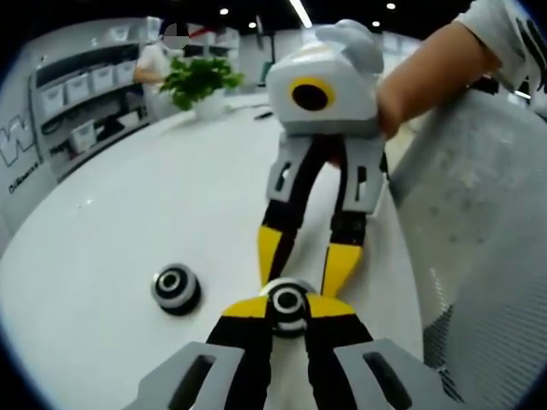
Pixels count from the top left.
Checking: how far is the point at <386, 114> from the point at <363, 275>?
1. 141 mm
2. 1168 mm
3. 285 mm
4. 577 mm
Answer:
1.
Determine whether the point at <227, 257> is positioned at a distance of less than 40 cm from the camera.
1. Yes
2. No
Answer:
1.
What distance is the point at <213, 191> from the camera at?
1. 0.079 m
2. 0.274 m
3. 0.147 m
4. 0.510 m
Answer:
2.
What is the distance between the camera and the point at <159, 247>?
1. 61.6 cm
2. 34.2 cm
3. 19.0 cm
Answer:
3.
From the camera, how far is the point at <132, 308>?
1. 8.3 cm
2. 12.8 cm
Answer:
2.
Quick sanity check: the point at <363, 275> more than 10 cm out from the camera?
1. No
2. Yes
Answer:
2.
